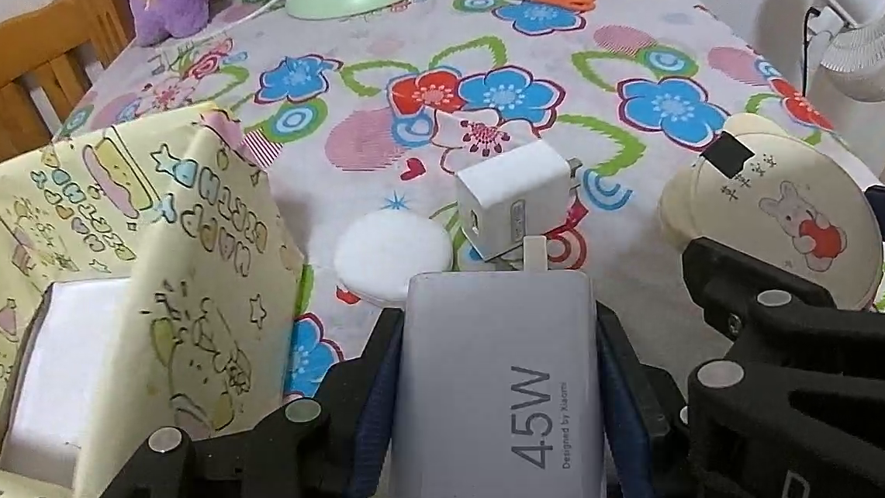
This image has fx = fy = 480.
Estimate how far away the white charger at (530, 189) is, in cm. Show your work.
Physical size ≈ 5.6 cm
Edge pixels: (460, 222), (574, 169)
Apparent size = √((574 − 460)² + (222 − 169)²) = 126 px
Distance = focal length × physical size ÷ apparent size = 480 × 5.6 ÷ 126 = 21.3 cm
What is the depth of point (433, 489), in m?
0.085
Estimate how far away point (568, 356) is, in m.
0.099
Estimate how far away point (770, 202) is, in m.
0.129
